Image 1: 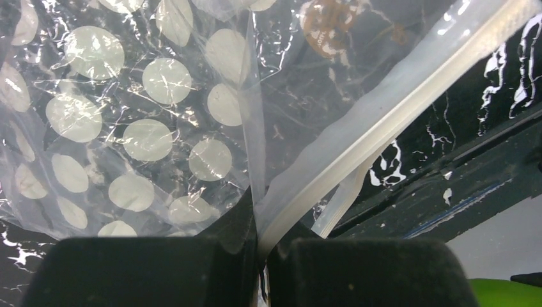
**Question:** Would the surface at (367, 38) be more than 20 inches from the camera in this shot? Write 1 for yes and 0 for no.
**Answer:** 0

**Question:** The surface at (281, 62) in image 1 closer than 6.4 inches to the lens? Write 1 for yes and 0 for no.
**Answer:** 0

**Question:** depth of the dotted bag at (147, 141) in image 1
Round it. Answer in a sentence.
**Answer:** The dotted bag at (147, 141) in image 1 sits 9 inches from the camera.

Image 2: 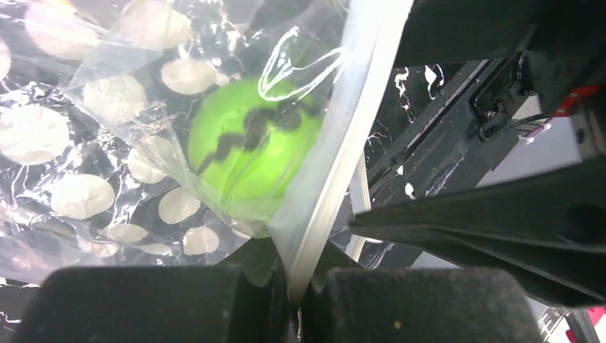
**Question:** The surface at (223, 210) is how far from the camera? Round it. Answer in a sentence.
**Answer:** The range from the camera to the surface at (223, 210) is 10 inches.

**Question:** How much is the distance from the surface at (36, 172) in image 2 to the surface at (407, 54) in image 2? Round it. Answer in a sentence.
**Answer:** The distance from the surface at (36, 172) in image 2 to the surface at (407, 54) in image 2 is 10 inches.

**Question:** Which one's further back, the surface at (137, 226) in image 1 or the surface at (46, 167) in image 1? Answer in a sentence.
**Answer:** Of the surface at (137, 226) in image 1 and the surface at (46, 167) in image 1, the one farther from the camera is the surface at (137, 226) in image 1.

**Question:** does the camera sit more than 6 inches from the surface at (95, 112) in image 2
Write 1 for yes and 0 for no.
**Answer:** 1

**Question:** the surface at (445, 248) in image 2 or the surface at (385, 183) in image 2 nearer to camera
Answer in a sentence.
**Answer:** For the surface at (445, 248) in image 2 versus the surface at (385, 183) in image 2, closer to the camera is the surface at (445, 248) in image 2.

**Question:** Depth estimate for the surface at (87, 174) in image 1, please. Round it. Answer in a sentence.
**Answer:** Judging by eye, the surface at (87, 174) in image 1 is 9 inches from the camera.

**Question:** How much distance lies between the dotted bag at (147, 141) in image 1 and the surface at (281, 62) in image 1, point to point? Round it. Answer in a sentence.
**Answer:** Going straight from the dotted bag at (147, 141) in image 1 to the surface at (281, 62) in image 1 covers 5 inches.

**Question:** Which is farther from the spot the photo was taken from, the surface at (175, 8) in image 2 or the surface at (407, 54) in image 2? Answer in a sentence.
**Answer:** Of the surface at (175, 8) in image 2 and the surface at (407, 54) in image 2, the one with the larger depth is the surface at (175, 8) in image 2.

